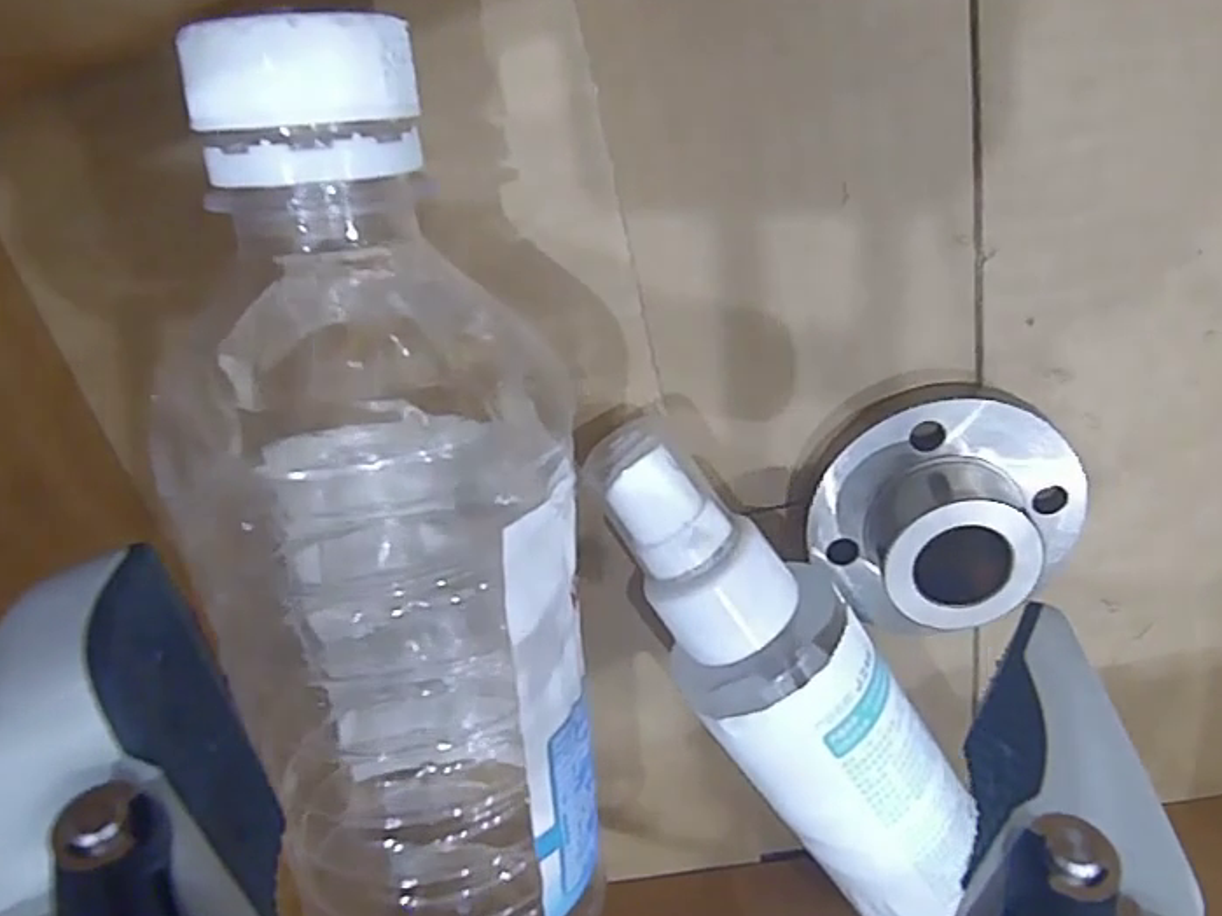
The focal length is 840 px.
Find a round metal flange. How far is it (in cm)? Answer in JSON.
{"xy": [943, 476], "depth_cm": 16.1}
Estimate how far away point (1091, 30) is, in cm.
13.0
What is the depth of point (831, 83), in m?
0.137
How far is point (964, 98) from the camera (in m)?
0.137
